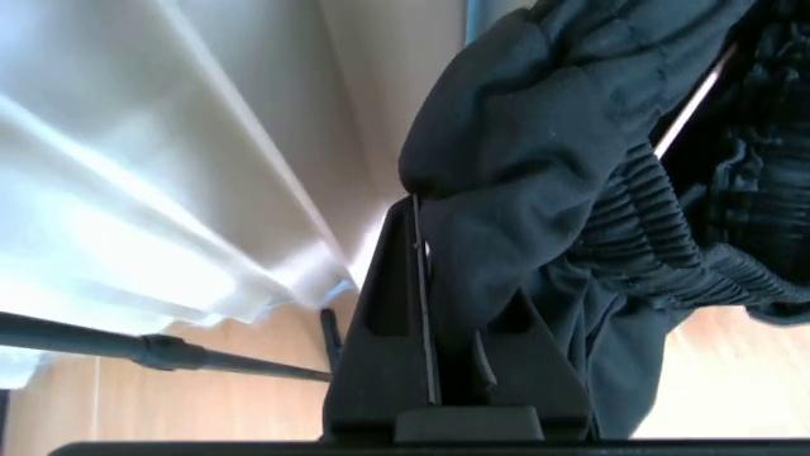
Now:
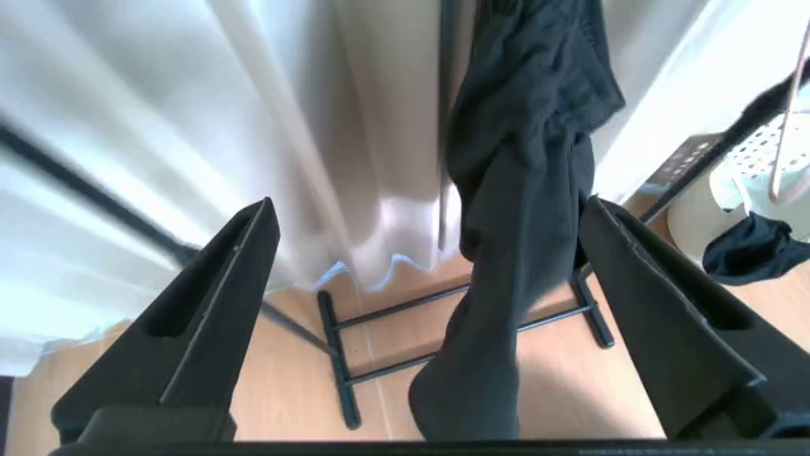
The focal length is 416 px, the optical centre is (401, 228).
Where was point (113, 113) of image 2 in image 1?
[74, 153]
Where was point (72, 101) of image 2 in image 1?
[23, 143]
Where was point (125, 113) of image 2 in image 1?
[89, 153]
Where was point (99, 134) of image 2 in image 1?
[62, 175]
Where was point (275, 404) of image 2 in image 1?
[274, 427]
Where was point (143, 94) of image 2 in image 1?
[106, 135]
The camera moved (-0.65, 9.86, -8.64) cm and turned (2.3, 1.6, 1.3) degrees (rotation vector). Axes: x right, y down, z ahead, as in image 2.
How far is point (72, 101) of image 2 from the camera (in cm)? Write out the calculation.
In image 1: (23, 143)
Lens distortion: small
Without the rotation = (23, 143) rotated by (-2.3, -1.6, -1.3) degrees = (2, 167)
Parallax in x = 2 - 72 = -70 px
Pixels from centre = 2 - 401 = -399 px
Depth = (focal length * move right - pixels from centre * move ahead) / parallax = (416 * (-0.65) - (-399) * (-8.64)) / (-70) = (-270.4 - 3447.36) / (-70) = -3717.76 / (-70) = 53.1 cm
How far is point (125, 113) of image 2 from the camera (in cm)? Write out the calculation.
In image 1: (89, 153)
Lens distortion: small
Without the rotation = (89, 153) rotated by (-2.3, -1.6, -1.3) degrees = (71, 176)
Parallax in y = 176 - 113 = 63 px
Pixels from centre = 176 - 228 = -52 px
Depth = (focal length * move down - pixels from centre * move ahead) / parallax = (416 * 9.86 - (-52) * (-8.64)) / 63 = (4101.76 - 449.28) / 63 = 3652.48 / 63 = 58.0 cm
